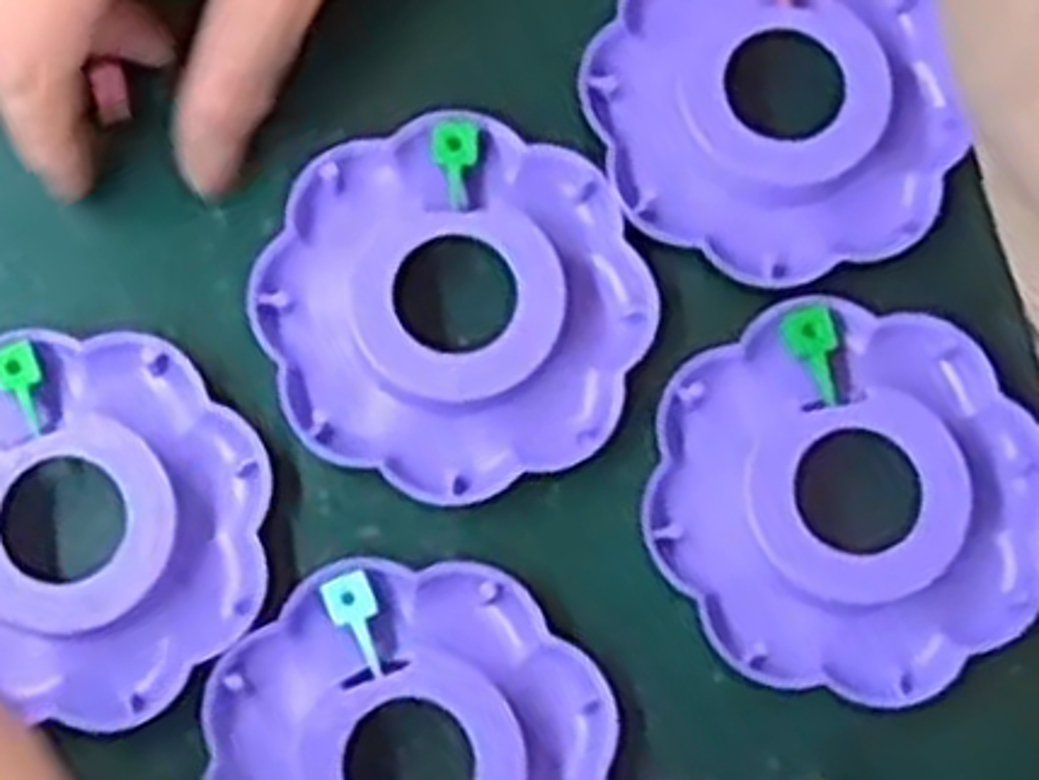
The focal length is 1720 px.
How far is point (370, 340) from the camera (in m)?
0.376
